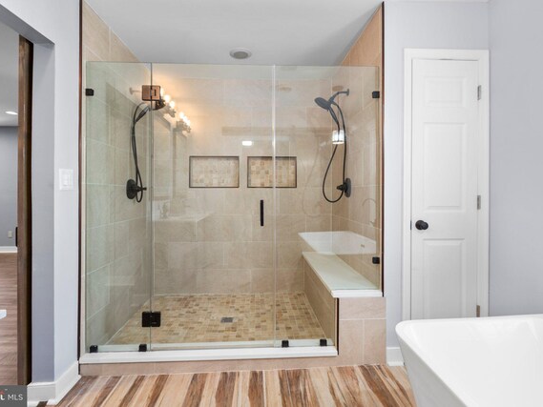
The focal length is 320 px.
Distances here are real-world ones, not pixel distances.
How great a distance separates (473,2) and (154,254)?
291 cm

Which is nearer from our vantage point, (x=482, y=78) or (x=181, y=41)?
(x=482, y=78)

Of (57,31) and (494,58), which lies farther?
(494,58)

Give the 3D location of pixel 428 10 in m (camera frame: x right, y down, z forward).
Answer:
(1.08, -1.34, 2.21)

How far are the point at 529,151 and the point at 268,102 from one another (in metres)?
1.69

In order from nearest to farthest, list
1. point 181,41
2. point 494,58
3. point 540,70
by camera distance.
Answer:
point 540,70
point 494,58
point 181,41

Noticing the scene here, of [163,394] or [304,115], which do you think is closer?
[163,394]

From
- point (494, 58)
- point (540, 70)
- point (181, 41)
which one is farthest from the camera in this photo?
point (181, 41)

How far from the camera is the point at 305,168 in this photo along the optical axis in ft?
7.94

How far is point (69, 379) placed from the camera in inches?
76.0

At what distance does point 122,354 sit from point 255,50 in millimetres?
2622

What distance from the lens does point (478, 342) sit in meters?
1.46

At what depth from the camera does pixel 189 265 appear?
2458mm

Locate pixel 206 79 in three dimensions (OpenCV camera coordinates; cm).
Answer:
(-49, -94, 240)

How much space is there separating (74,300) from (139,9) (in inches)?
80.0

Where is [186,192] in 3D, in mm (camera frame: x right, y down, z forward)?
(-642, -86, 2388)

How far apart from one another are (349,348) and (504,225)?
1.30 metres

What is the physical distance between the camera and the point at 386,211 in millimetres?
2219

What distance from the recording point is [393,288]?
2227mm

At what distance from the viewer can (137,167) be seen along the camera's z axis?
2310 mm

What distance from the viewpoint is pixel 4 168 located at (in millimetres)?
6189

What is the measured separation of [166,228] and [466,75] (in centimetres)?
240

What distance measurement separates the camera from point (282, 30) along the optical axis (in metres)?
2.50
